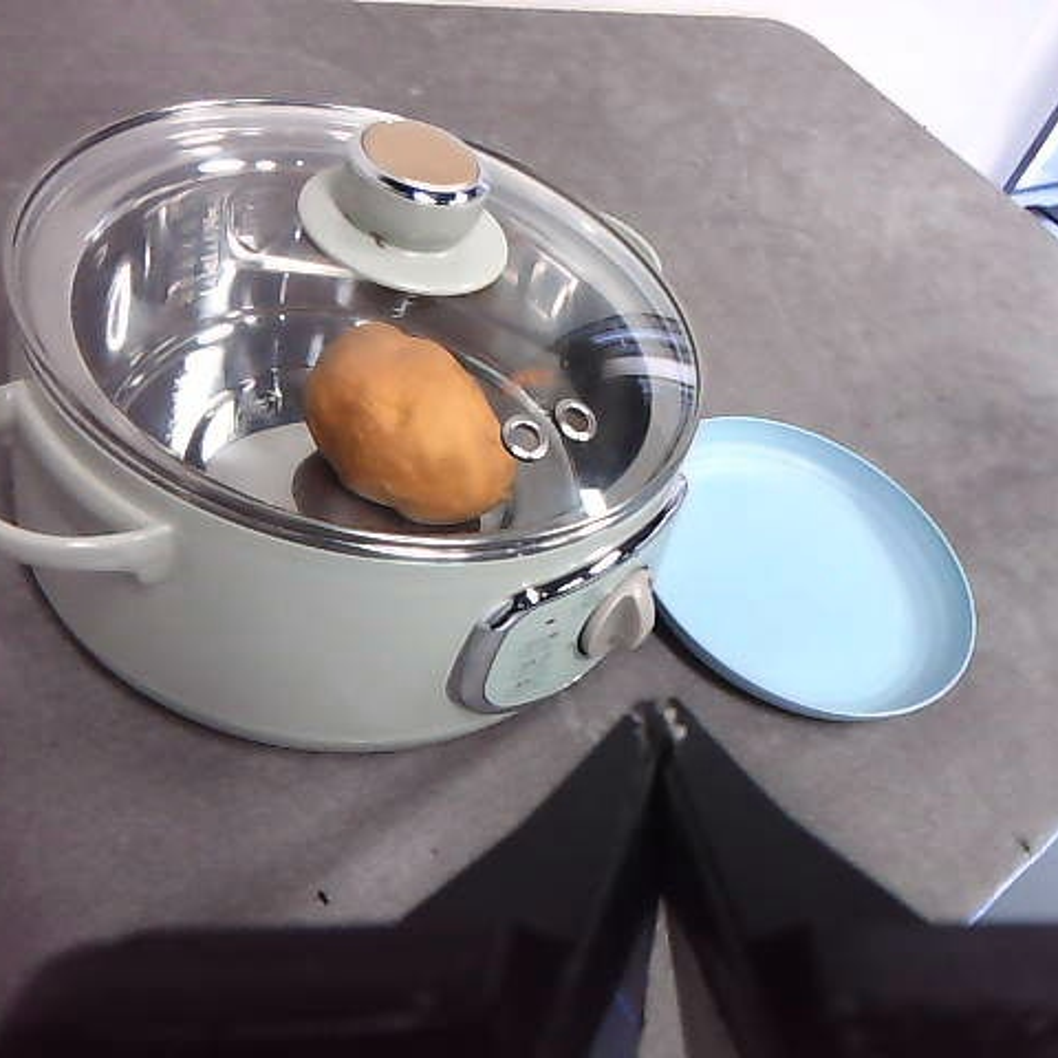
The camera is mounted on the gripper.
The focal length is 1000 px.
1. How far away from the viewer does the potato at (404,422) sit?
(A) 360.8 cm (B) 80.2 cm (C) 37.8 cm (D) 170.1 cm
C
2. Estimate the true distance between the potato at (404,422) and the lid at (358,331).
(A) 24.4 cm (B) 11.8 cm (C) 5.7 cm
C
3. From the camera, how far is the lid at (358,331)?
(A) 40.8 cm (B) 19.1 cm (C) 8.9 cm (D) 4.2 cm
A
